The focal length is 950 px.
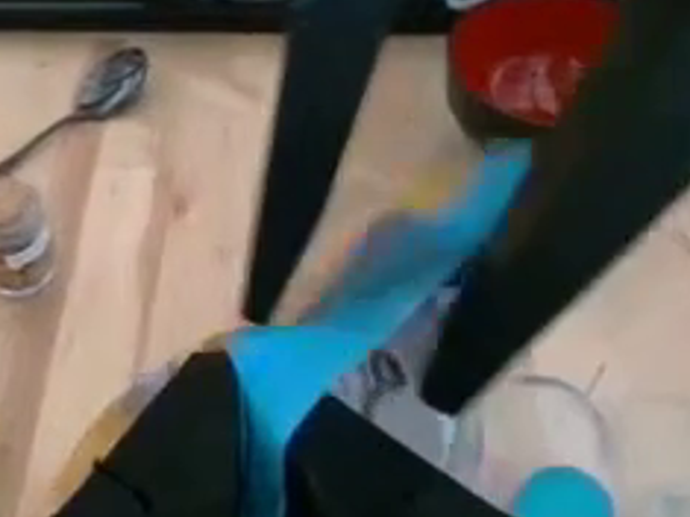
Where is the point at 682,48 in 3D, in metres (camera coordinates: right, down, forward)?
(0.035, -0.023, 0.111)

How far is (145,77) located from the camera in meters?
0.589

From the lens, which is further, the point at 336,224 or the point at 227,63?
the point at 227,63

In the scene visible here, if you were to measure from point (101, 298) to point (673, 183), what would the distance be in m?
0.408

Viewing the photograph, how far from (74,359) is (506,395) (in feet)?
0.681

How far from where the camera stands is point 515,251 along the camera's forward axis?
0.116 meters

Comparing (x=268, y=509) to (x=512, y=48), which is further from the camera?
(x=512, y=48)

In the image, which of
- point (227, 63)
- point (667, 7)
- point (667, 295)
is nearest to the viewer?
point (667, 7)

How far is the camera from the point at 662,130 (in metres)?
0.113

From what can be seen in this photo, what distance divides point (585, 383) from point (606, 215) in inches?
14.84

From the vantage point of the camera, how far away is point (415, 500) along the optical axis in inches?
2.82

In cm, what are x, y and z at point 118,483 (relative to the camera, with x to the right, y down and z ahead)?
(-1.7, 1.7, 7.0)

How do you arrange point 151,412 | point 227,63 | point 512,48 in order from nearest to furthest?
point 151,412, point 512,48, point 227,63

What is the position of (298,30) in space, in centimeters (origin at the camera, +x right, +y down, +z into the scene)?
(-0.6, -2.7, 11.2)

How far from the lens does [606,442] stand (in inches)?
18.11

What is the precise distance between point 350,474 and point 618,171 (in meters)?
0.055

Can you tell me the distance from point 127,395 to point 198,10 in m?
0.284

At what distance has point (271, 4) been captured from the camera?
61.5 cm

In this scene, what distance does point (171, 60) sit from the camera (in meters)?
0.606

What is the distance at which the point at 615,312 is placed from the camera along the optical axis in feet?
1.658

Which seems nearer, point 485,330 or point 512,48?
point 485,330

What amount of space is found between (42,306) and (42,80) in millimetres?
180

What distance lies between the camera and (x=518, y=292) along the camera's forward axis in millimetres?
117
